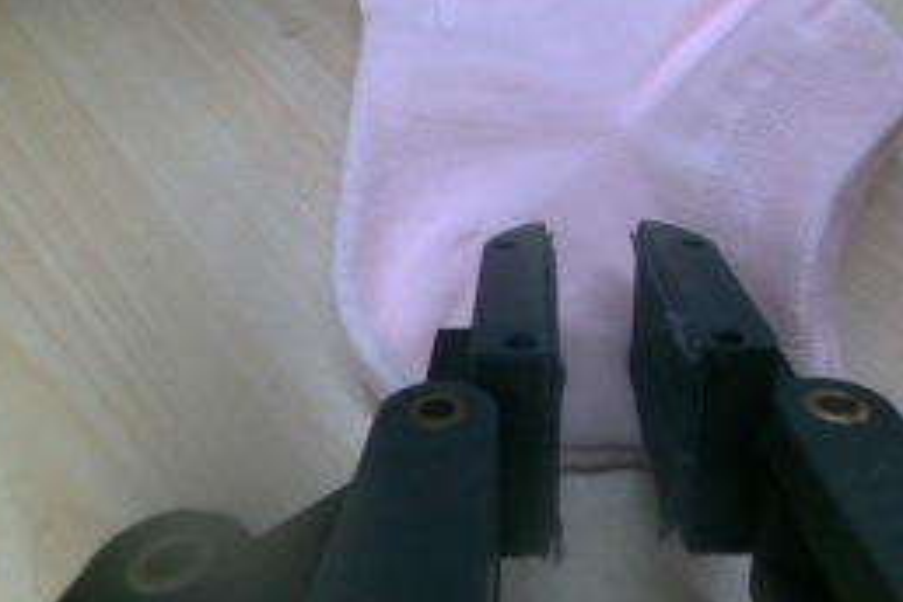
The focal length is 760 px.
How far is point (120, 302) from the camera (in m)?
0.126
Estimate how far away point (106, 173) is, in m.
0.142
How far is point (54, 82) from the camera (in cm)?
15.7
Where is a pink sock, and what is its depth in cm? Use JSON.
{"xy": [607, 85], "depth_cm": 12.3}
